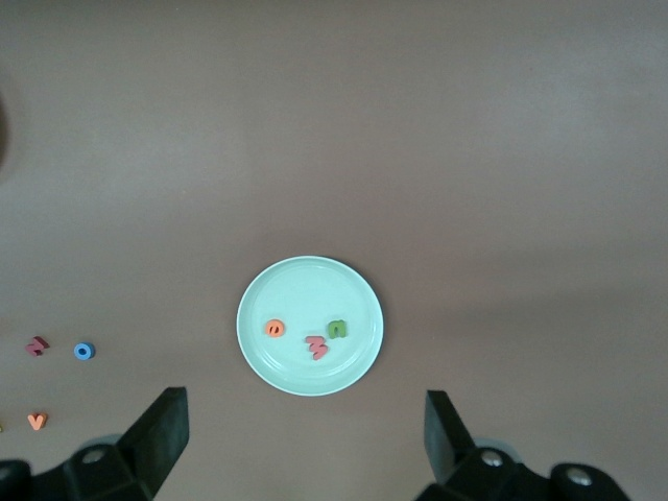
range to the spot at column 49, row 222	56.0 centimetres.
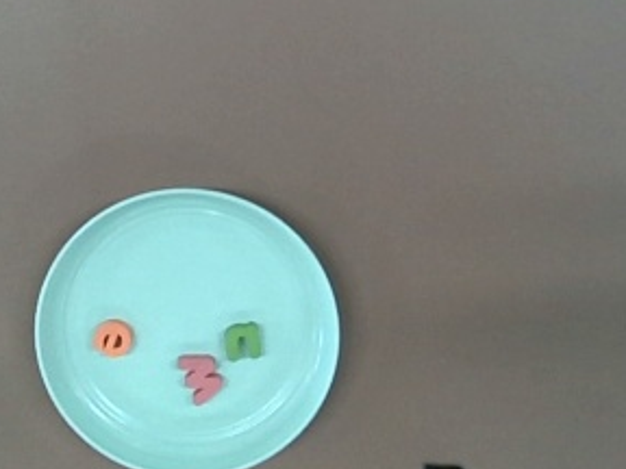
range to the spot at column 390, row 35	53.6 centimetres.
